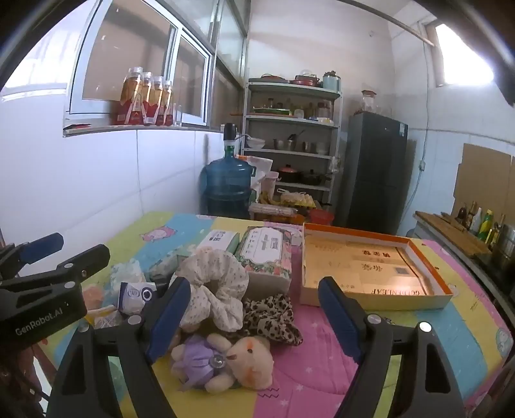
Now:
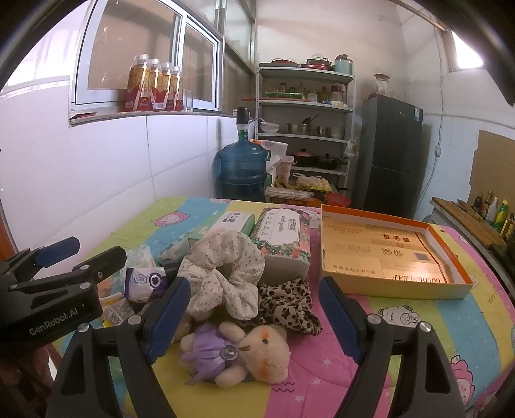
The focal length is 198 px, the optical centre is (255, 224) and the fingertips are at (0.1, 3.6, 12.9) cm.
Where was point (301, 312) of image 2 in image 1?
[283, 324]
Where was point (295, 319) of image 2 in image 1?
[277, 331]
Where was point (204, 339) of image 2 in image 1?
[194, 349]
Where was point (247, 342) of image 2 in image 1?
[233, 352]
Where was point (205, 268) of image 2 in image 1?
[194, 284]
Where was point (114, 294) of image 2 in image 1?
[106, 306]
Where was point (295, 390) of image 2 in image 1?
[280, 395]
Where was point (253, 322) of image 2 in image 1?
[238, 334]
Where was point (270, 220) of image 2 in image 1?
[254, 238]
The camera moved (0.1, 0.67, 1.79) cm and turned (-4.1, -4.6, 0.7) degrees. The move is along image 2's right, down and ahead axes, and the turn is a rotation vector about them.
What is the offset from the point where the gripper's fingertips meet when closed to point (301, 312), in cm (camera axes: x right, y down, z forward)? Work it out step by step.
Same point in image 1: (283, 324)
Lens distortion: too large to triangulate
Estimated depth ~ 18.1 cm
Right of the camera ~ 4.6 cm
Down from the camera ~ 8.8 cm
Offset = (right, down, depth) - fingertips = (4.6, 8.8, 18.1) - (0.1, 3.6, 12.9) = (4.5, 5.2, 5.2) cm
If I closed now, would that point be between the fingertips? no
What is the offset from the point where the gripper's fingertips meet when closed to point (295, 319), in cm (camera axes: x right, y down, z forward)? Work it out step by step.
Same point in image 1: (277, 331)
Lens distortion: too large to triangulate
Estimated depth ~ 16.5 cm
Right of the camera ~ 3.7 cm
Down from the camera ~ 8.8 cm
Offset = (right, down, depth) - fingertips = (3.7, 8.8, 16.5) - (0.1, 3.6, 12.9) = (3.6, 5.2, 3.6) cm
If I closed now, would that point be between the fingertips? no
